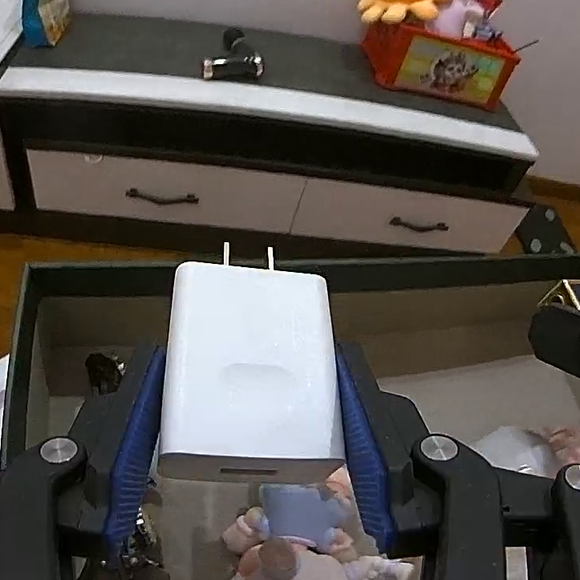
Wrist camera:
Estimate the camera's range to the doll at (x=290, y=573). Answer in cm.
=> 11.5 cm.
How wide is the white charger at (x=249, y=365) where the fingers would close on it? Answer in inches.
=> 1.5 in.
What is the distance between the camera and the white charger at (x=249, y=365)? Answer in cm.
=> 10.4 cm.
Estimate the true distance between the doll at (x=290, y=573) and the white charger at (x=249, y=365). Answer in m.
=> 0.070 m.
